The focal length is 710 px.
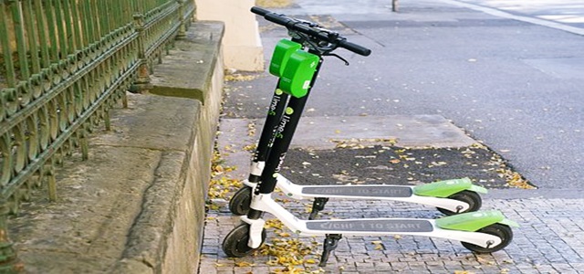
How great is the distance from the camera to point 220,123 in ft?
25.5

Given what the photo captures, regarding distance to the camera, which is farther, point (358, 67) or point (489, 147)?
point (358, 67)

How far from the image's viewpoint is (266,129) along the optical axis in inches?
170

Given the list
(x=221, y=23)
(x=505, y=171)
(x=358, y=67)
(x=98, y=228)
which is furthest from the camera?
(x=358, y=67)

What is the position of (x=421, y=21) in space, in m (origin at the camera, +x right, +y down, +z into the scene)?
(3.52, -3.15, 19.25)

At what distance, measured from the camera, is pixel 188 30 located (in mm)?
8664

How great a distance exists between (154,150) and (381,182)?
8.92ft

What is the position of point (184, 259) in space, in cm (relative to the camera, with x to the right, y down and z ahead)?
(-49, 56, 322)

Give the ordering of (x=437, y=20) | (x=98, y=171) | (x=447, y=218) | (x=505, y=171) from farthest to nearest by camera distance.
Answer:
(x=437, y=20) > (x=505, y=171) > (x=447, y=218) > (x=98, y=171)

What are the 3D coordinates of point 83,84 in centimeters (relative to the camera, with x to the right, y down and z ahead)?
(-88, -22, 298)

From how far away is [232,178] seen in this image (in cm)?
569

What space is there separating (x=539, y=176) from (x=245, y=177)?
2.44 m

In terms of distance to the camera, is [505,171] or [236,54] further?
[236,54]

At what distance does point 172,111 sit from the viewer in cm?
415

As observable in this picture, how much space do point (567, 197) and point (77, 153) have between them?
3.73 m

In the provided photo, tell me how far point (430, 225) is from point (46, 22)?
249cm

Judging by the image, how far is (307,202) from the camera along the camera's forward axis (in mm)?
5176

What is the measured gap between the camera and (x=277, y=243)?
4.37 m

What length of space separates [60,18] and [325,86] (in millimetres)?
7600

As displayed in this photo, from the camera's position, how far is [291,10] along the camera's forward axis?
23.2m

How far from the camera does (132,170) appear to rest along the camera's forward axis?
9.91 feet

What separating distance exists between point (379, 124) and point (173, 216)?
201 inches
